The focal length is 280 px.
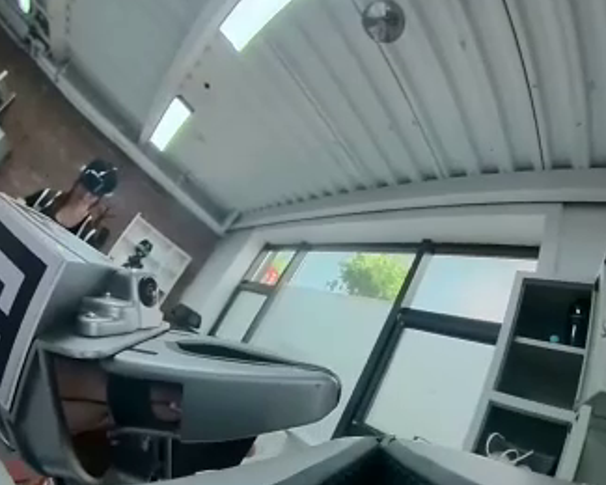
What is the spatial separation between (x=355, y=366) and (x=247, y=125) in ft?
7.794

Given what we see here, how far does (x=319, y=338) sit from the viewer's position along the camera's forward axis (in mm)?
2291

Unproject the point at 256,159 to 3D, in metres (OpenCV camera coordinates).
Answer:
(-0.518, -0.899, 3.162)

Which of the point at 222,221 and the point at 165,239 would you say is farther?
the point at 222,221

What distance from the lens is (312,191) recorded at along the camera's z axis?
120.50 inches

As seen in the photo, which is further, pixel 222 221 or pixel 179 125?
pixel 222 221

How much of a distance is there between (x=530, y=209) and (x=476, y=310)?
0.727 m

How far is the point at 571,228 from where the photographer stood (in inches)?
43.40

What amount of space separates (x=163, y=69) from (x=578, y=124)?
3.322 m

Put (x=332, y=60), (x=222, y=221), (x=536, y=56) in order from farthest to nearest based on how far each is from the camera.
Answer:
(x=222, y=221)
(x=332, y=60)
(x=536, y=56)

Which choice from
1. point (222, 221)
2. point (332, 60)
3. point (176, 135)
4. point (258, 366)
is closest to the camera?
point (258, 366)

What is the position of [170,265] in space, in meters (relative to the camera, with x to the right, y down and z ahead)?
(-1.971, 0.296, 4.218)

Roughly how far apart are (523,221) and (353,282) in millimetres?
1500

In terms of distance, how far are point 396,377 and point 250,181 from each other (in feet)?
9.420

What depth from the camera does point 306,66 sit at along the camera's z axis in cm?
188.2

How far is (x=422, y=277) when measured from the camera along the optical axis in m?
1.976

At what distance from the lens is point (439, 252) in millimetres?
2036

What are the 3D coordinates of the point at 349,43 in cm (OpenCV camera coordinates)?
(21.6, -121.4, 158.1)

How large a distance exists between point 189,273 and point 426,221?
3715mm

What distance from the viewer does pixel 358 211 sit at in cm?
251.3

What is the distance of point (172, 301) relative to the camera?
425.2 centimetres

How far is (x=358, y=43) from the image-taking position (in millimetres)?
1545

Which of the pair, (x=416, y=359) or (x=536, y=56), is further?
(x=416, y=359)
